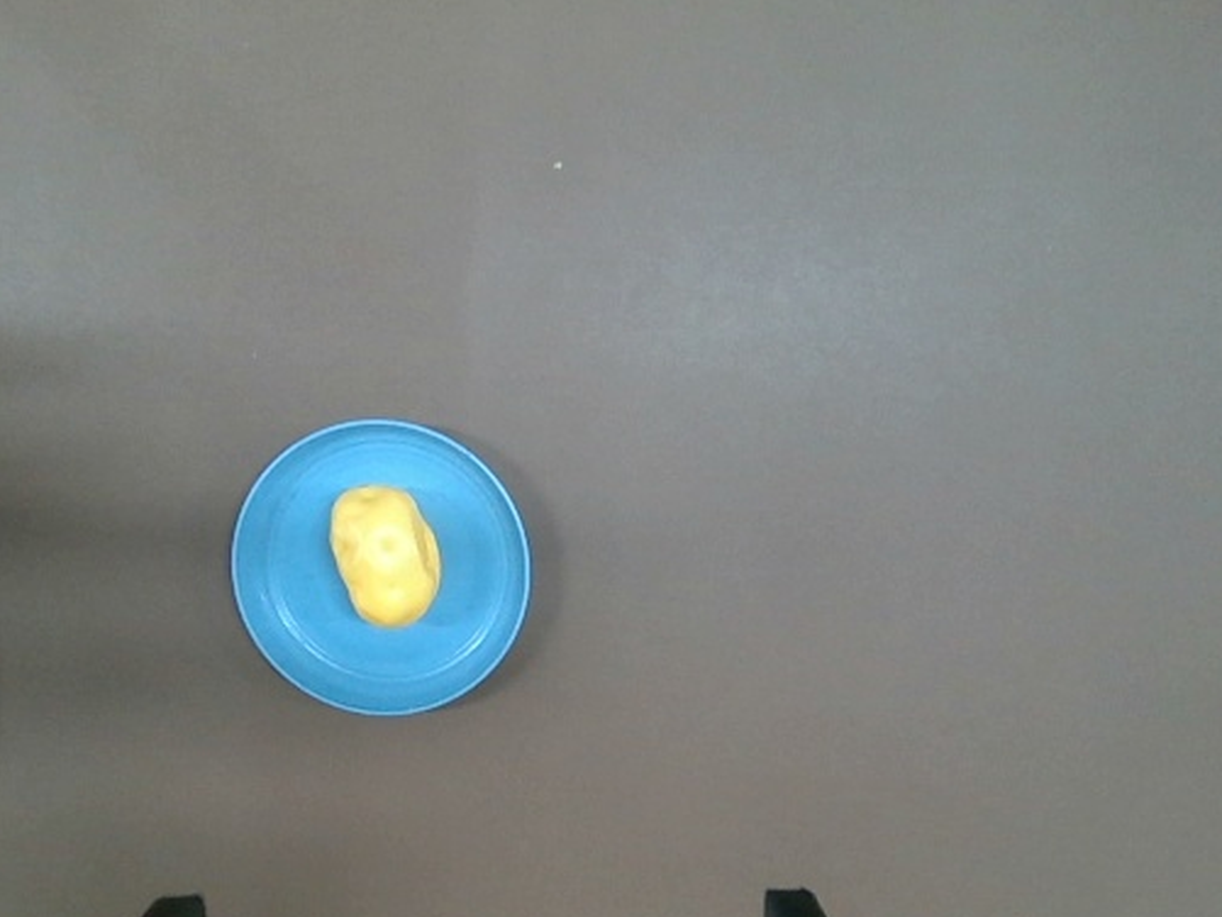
Width across the light-blue plate @ (362, 669), please.
Around 19.7 centimeters

What's the range from the camera to the light-blue plate @ (362, 669)?
Around 64.7 centimeters

